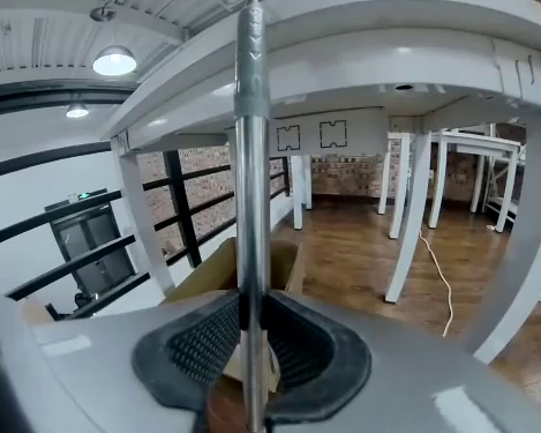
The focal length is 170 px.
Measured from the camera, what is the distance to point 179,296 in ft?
1.478

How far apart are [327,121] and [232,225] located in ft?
2.837

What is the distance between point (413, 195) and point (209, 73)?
63.2cm

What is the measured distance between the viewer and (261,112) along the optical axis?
0.093 metres

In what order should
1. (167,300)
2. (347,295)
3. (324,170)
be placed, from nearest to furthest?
(167,300)
(347,295)
(324,170)

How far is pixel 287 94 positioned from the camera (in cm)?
14.1

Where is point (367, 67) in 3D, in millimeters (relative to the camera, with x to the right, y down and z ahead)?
(80, -117, 104)

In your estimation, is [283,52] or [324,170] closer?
[283,52]

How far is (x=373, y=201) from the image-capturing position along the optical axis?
1.698m

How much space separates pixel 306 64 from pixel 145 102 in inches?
8.91

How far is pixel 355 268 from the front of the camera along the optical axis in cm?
87.7

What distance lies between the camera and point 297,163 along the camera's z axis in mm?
1200

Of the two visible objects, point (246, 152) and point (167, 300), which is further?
point (167, 300)

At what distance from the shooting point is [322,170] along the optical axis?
1823 millimetres

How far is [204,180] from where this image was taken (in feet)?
8.545

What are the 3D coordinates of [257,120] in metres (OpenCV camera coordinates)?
(-0.007, -0.056, 0.093)

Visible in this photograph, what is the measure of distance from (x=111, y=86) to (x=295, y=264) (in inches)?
33.21

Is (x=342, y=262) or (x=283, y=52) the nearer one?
(x=283, y=52)

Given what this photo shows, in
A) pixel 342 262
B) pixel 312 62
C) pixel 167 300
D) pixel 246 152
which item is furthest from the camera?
pixel 342 262

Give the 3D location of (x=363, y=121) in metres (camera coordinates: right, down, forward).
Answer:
(0.220, -0.216, 0.350)

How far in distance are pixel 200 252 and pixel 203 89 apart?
0.855 meters

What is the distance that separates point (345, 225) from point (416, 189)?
0.882 m

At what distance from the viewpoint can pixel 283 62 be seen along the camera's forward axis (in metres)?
0.123
